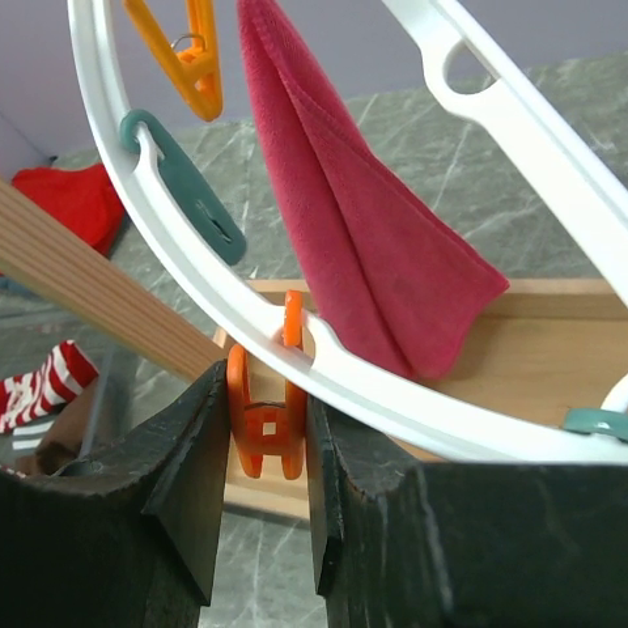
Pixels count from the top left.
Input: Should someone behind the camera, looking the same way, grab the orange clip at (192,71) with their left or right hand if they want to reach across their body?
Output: Right.
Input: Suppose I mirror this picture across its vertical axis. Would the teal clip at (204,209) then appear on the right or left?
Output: Right.
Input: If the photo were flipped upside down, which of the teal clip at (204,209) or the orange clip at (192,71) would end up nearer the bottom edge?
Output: The orange clip.
